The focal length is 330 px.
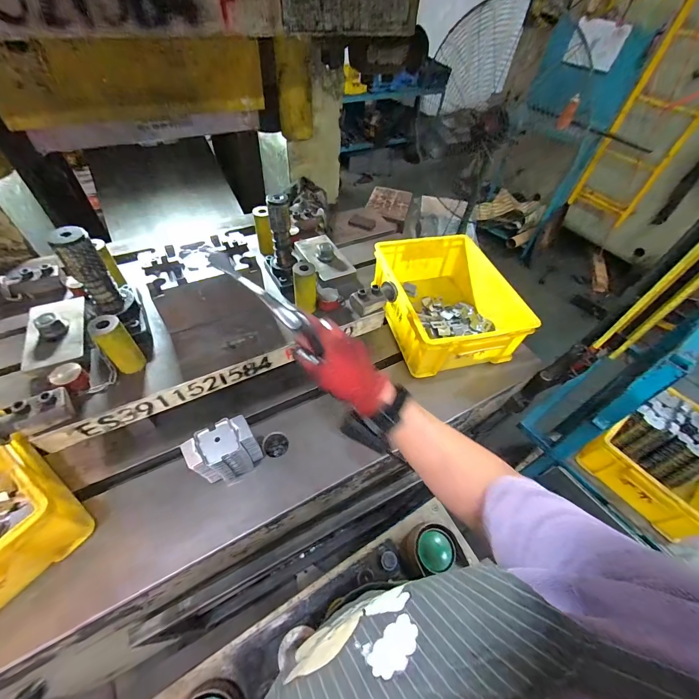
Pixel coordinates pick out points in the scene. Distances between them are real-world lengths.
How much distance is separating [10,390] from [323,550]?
106.6 centimetres

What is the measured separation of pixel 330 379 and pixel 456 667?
0.900 ft

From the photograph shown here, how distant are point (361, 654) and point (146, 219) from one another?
1.39 meters

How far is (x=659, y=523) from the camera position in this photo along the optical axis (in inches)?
30.77

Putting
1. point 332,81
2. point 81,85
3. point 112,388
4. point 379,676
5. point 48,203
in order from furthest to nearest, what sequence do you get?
1. point 48,203
2. point 332,81
3. point 112,388
4. point 81,85
5. point 379,676

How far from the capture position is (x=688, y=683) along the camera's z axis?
158 mm

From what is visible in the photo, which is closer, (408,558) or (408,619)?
(408,619)

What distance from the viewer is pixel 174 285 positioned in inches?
20.56

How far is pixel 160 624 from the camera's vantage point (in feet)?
2.09

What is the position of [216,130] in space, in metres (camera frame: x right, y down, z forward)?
(-0.159, -0.262, 0.390)

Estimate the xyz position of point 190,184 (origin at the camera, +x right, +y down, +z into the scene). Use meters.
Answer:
(-0.622, -0.642, 1.271)

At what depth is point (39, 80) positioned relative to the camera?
280 mm

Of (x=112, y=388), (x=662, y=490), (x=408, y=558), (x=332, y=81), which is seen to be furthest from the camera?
(x=332, y=81)

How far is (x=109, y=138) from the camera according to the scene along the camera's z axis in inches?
13.54

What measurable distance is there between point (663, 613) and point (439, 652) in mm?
142

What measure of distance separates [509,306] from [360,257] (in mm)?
468

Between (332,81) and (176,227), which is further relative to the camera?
(176,227)

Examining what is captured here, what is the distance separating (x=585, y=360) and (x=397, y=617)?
754mm

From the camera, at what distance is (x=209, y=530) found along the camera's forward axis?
1.767 feet

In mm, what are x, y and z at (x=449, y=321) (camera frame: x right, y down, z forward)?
(248, -69, 806)

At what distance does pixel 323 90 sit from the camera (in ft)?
2.81

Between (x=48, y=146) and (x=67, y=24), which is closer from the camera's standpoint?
(x=67, y=24)

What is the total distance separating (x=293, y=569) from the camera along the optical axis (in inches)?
47.27
